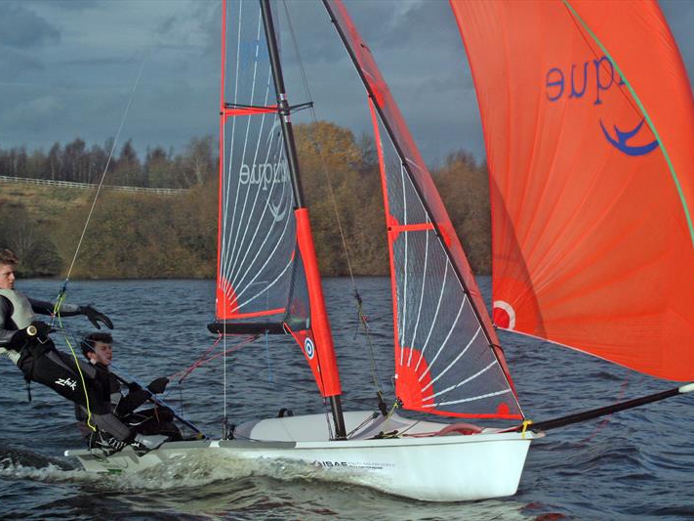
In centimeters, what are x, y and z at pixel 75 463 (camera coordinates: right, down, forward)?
(-253, 189, 1712)

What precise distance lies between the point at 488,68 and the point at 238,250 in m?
4.05

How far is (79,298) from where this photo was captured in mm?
54279

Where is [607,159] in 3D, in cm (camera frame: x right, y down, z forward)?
(184, -71, 1299)

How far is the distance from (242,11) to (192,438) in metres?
3.68

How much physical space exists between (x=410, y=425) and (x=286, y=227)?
2.00 metres

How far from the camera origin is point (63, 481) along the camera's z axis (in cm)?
1583

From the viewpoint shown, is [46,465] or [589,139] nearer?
[589,139]

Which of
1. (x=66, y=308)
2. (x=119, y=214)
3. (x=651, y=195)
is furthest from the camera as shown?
(x=119, y=214)

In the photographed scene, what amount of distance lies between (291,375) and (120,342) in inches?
301

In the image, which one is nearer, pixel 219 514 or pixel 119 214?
pixel 219 514

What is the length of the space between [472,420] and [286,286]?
18.2ft

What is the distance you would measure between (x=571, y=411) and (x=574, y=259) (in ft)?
32.5

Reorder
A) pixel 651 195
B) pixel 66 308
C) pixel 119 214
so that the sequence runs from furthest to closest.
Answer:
pixel 119 214 > pixel 66 308 > pixel 651 195

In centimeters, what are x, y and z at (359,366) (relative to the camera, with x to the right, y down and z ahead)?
(21, 175, 3055)

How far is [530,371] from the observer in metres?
29.7

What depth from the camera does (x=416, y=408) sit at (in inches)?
578

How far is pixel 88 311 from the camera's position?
1466 centimetres

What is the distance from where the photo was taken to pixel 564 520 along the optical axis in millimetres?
13774

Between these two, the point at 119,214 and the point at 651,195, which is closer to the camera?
the point at 651,195

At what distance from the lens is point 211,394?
24.6 m

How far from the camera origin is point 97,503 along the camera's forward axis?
14.5 m

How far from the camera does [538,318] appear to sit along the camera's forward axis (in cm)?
1355
